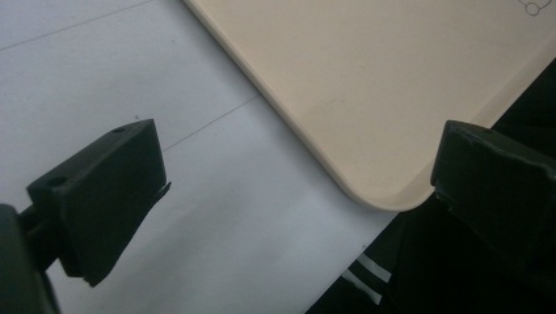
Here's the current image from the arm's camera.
In camera coordinates, pixel (218, 110) has a depth of 16.1 cm.
Going straight from pixel (354, 187) to pixel (218, 110) covers 8.7 cm.
The actual distance between pixel (400, 173) and pixel (122, 62) is close to 17.2 cm.
Of pixel (205, 264) and pixel (400, 173), the more remote from the camera is pixel (400, 173).
Pixel (219, 156) and pixel (274, 58) sit about 7.1 cm from each other.
From the lens, pixel (122, 62) is about 15.4 cm away.
Relative to the camera, pixel (219, 156) sits at a depth of 15.3 cm.
By my estimate, pixel (354, 187) is 15.5 cm from the camera.
